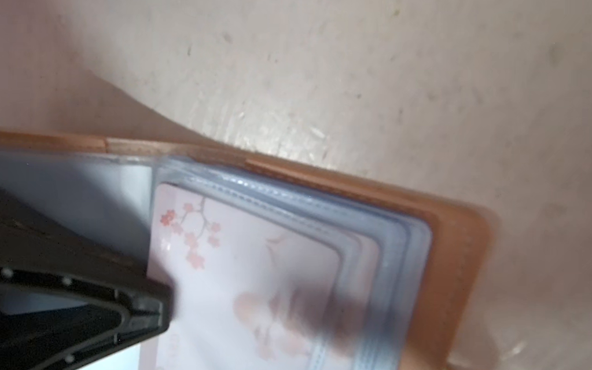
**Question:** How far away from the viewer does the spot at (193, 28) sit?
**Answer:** 9.6 cm.

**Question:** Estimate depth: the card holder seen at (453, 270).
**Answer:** 9.8 cm.

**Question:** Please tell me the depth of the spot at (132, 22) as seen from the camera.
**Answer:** 10.2 cm.

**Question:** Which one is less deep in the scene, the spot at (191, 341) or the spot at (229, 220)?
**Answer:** The spot at (229, 220).

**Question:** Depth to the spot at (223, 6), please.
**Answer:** 9.1 cm.

